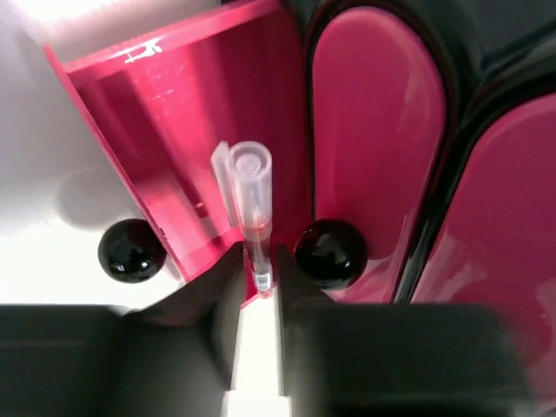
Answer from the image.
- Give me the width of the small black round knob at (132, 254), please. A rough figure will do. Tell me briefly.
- About 3 cm across.
